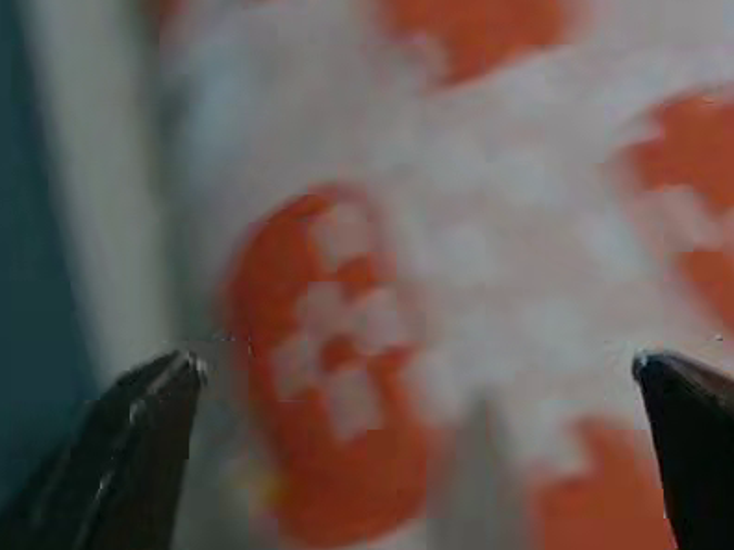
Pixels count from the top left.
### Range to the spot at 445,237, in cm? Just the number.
19.3

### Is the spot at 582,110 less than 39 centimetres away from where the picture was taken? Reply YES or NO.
YES

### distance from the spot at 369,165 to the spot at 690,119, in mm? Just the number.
83

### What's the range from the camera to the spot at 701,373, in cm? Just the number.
9.8

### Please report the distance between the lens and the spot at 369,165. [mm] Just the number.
209

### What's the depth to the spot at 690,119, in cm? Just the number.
17.5

